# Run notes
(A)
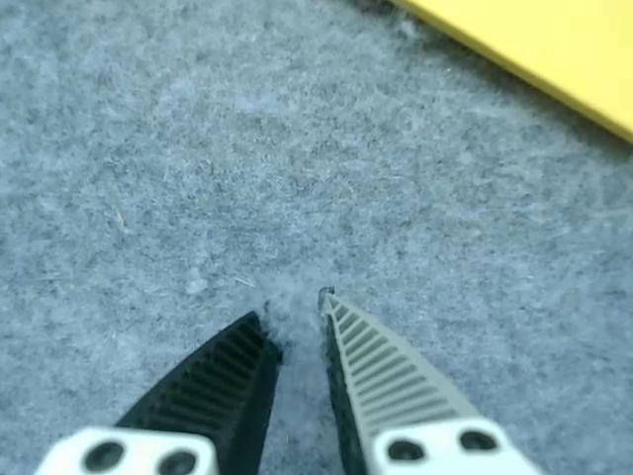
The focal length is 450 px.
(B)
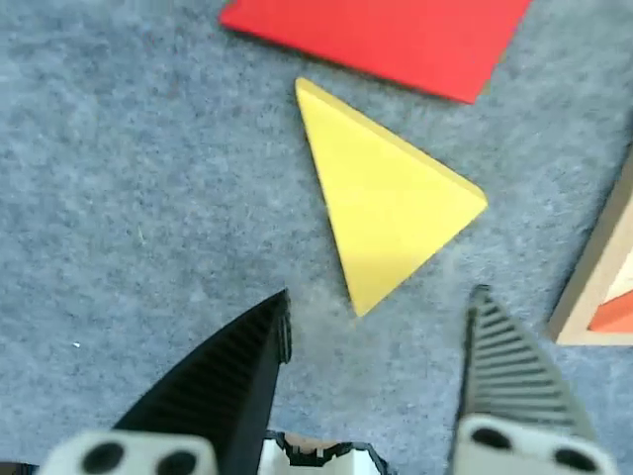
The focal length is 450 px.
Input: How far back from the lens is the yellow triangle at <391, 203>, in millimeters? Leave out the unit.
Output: 134
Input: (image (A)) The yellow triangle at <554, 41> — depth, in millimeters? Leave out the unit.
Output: 102
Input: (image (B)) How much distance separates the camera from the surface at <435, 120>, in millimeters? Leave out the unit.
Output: 124
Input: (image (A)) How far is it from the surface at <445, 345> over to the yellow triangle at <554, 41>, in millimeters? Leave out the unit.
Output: 83
